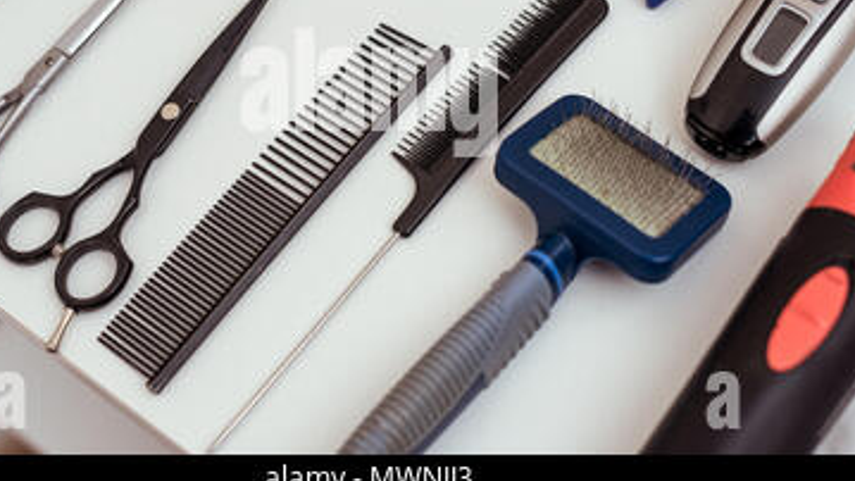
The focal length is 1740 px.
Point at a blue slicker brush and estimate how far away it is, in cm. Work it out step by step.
Position in the image: (575, 229)
Edges: (370, 453), (656, 144)
Size in pixels = √((656 − 370)² + (453 − 144)²) = 421 px
Physical size ≈ 13.7 cm
Distance from the camera = focal length × physical size / size in pixels = 1740 × 13.7 / 421 = 56.6 cm
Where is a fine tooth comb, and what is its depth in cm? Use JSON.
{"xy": [467, 127], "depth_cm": 61.0}
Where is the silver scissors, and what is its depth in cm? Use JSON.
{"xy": [8, 108], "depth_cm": 62.7}
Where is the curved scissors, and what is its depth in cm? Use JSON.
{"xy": [108, 175], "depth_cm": 60.9}
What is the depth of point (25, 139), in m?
0.625
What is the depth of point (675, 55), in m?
0.623
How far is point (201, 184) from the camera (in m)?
0.612
